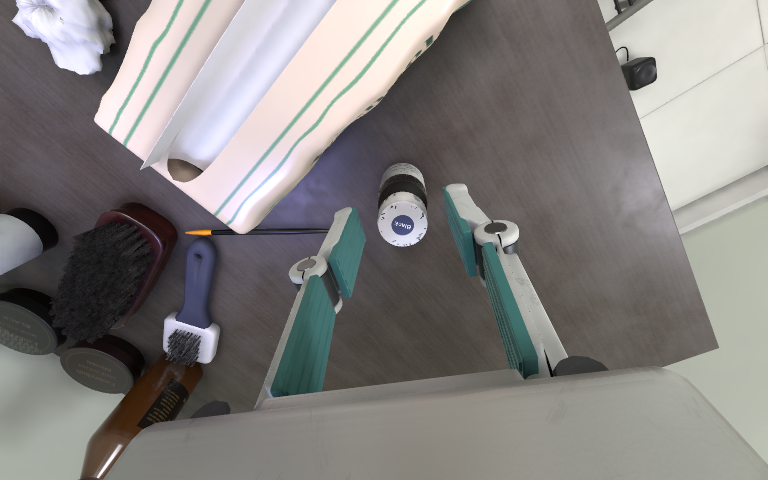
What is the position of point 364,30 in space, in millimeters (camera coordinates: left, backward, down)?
(9, -138, -94)

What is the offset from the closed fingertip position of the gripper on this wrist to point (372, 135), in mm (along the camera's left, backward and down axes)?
(19, -51, -70)

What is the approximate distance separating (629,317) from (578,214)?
0.133 metres

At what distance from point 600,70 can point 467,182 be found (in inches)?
4.19

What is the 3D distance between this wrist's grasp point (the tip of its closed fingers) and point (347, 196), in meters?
0.090

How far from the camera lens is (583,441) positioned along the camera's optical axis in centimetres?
3.9

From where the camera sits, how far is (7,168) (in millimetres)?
250

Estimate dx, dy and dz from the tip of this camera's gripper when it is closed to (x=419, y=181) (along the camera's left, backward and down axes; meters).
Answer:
(-0.013, -0.033, -0.033)

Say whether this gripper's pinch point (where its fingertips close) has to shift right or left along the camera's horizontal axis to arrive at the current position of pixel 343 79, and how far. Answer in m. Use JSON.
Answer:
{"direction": "left", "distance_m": 0.030}

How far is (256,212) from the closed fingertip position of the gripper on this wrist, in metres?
0.090

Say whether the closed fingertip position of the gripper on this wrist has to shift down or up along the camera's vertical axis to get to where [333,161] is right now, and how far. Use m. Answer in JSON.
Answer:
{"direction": "up", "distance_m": 0.053}

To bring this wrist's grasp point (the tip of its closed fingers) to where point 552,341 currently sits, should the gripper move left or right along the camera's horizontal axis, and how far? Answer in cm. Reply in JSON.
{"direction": "right", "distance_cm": 3.4}

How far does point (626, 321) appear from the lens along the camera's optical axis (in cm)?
29.6

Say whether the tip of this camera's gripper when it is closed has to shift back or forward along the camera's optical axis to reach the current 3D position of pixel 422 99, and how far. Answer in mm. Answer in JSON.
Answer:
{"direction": "forward", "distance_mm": 38}

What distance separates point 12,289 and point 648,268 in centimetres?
60.9

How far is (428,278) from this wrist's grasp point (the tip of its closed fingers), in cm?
12.2

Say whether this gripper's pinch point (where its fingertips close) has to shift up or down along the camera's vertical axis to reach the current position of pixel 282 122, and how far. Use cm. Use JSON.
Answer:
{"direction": "up", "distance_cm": 5.4}

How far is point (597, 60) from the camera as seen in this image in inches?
7.65

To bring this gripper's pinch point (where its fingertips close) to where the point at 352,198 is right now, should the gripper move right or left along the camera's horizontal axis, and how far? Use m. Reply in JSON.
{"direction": "left", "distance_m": 0.036}

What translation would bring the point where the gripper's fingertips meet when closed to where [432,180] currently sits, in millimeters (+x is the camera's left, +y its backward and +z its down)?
(-27, -65, -39)
